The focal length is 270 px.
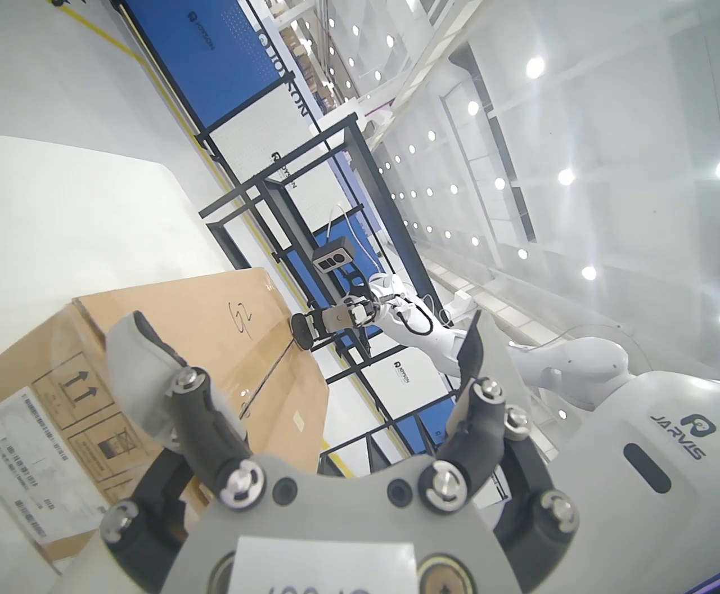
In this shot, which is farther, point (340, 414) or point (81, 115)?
point (340, 414)

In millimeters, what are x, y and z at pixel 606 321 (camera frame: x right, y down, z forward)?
(4700, 351, 4565)

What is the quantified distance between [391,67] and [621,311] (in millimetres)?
5852

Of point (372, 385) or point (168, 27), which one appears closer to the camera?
point (168, 27)

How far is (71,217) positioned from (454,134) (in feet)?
19.311

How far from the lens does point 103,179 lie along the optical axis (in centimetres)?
41.1

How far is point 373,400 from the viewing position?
142.43 inches

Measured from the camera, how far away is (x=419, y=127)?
5206 mm

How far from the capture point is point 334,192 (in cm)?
288.4

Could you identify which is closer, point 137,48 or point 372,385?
point 137,48

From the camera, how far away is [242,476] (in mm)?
57

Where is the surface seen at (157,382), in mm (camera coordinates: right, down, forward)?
(-59, 26, 83)

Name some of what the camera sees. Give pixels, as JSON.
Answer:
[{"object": "white printed label", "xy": [34, 450]}]

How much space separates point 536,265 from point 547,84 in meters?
3.156

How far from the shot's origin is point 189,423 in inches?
2.80

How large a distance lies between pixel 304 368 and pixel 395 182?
246.55 inches

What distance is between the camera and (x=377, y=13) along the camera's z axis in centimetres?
394.3

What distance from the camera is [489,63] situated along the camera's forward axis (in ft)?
13.244
